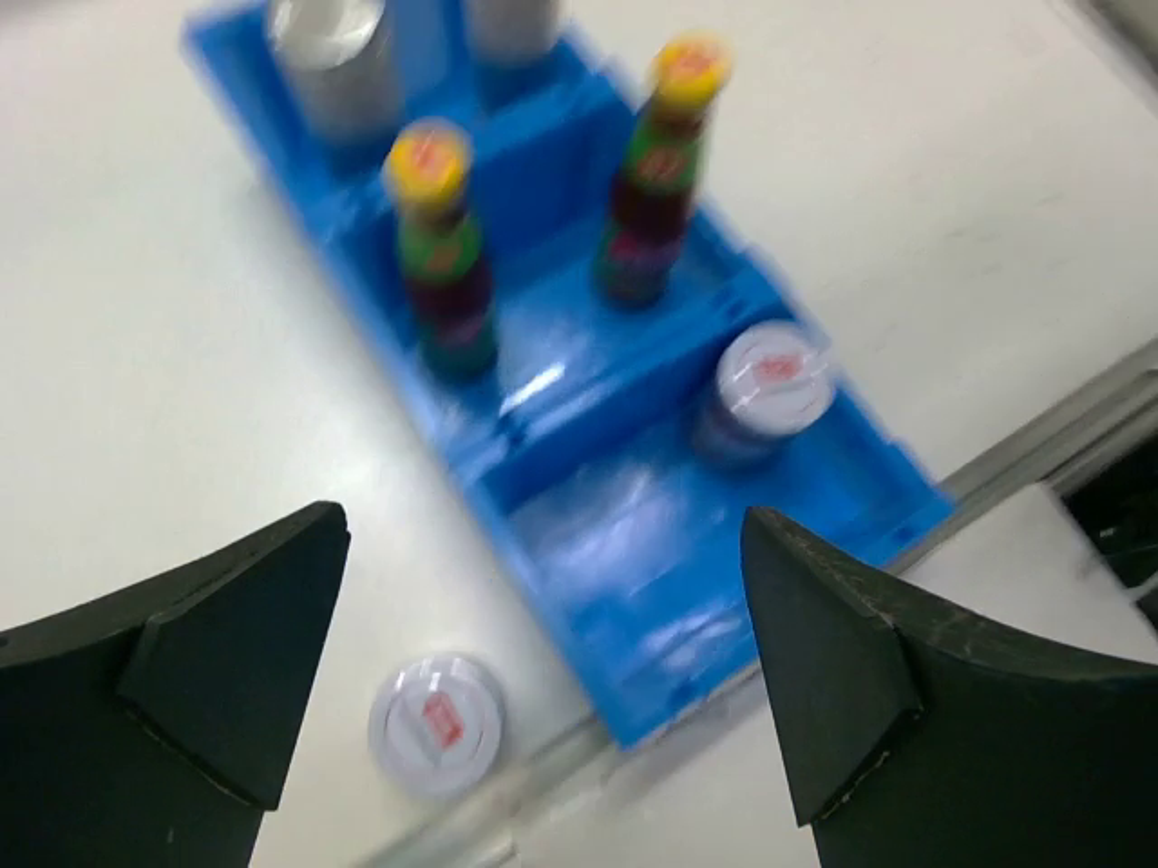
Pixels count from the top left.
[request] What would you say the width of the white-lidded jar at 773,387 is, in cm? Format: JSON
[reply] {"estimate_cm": 5.4}
